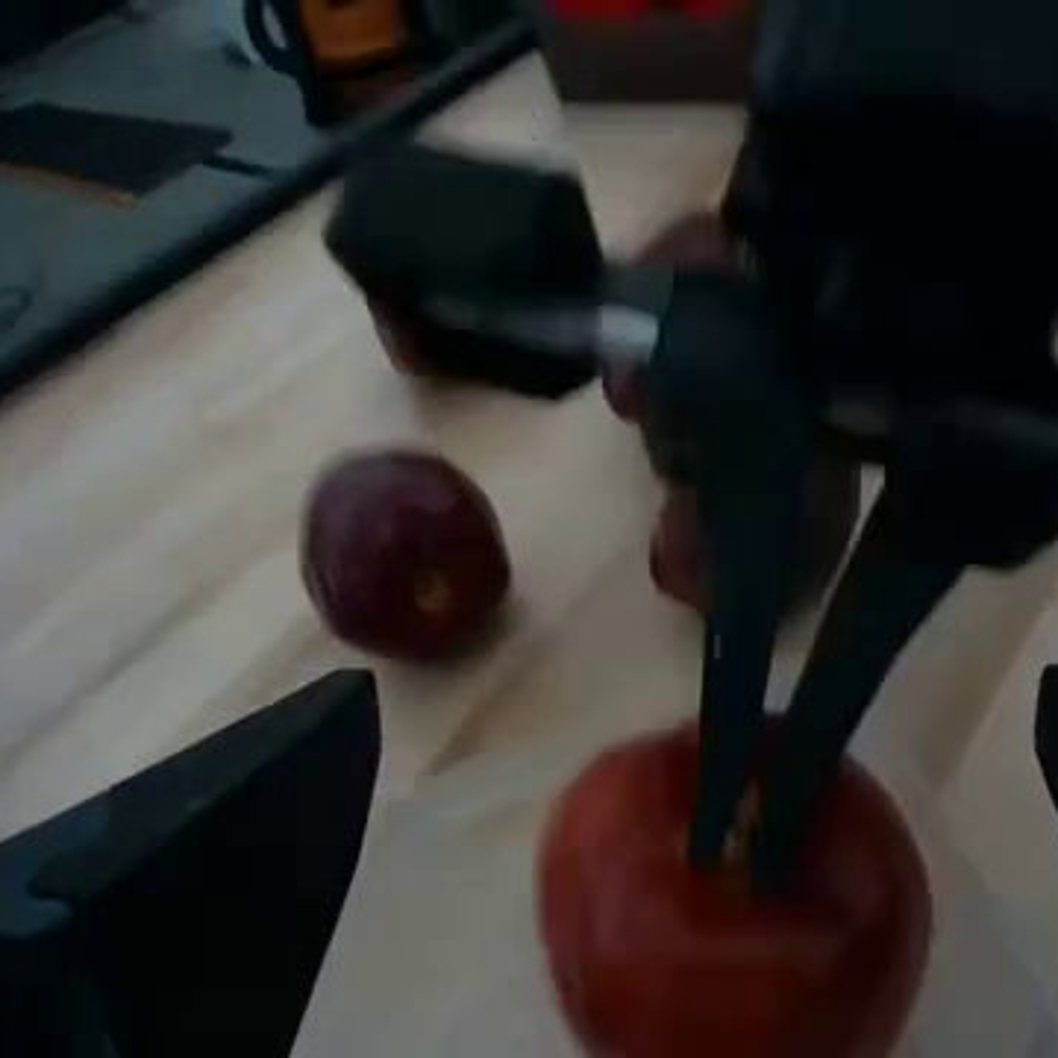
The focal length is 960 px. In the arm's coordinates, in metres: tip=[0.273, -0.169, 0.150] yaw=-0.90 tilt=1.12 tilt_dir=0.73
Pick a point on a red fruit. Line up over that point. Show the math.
Red fruit: at (401, 545)
Spot straight below the gripper: (748, 952)
Error right in the image ≈ -0.101 m
Error up in the image ≈ 0.150 m
Image right, in the arm's axes = (cos(yaw), sin(yaw)) = (cos(-0.90), sin(-0.90)) = (0.622, -0.783)
Image up, in the arm's axes = (-sin(yaw), cos(yaw)) = (0.783, 0.622)
Move = error right · image right + error up · image up = -0.101 · (0.622, -0.783) + 0.150 · (0.783, 0.622) = (0.055, 0.172) m
New position = tip + move = (0.273, -0.169) + (0.055, 0.172) = (0.328, 0.003) m
Length of the move = √(0.055² + 0.172²) = 0.181 m
Lined up before the move (within 0.02 m)? 0.181 ≥ 0.02, so no
